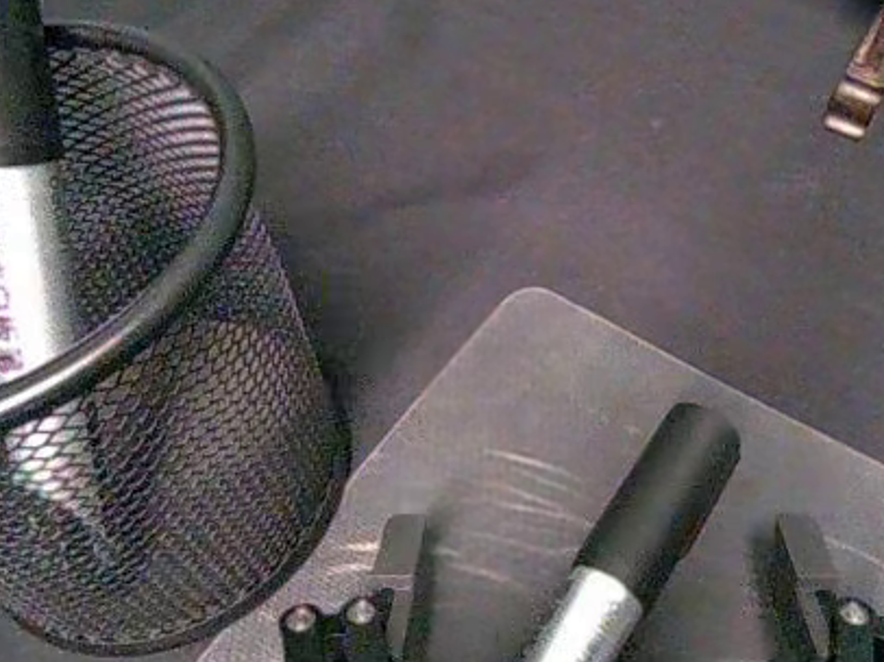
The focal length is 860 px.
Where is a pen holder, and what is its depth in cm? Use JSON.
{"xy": [127, 493], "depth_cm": 13.8}
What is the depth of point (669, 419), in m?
0.20
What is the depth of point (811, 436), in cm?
21.5
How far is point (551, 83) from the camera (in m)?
0.29
